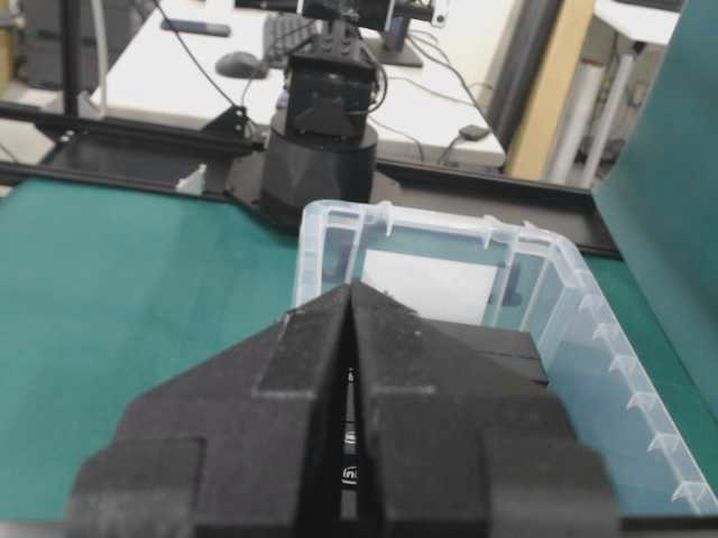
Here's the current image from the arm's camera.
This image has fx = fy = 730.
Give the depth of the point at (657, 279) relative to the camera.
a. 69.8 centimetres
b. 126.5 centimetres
a
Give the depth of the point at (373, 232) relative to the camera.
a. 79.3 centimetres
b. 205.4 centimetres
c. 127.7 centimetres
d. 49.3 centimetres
d
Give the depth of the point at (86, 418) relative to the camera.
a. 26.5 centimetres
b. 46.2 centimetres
b
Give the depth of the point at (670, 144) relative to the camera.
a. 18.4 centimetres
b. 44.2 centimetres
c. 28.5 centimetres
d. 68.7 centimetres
d
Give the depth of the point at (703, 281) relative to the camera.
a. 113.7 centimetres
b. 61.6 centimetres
b
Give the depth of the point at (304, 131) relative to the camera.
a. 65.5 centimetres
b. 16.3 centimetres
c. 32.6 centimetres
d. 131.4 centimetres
a
